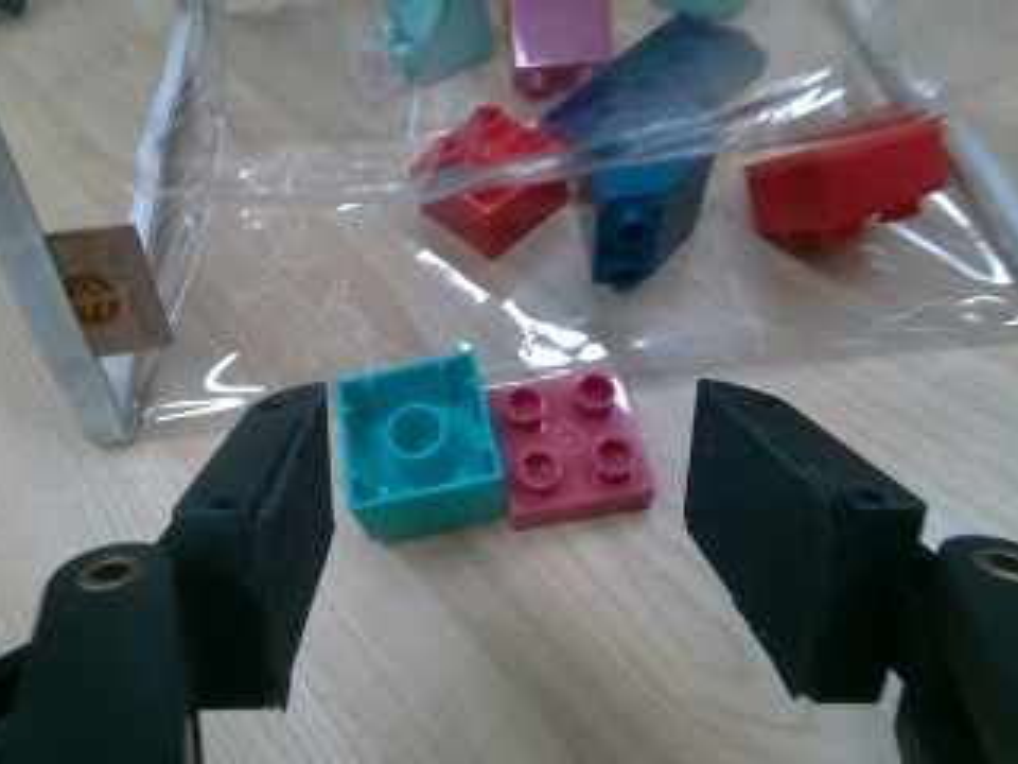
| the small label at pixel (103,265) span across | 0.018 m |
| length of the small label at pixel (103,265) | 0.029 m |
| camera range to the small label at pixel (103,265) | 0.148 m |
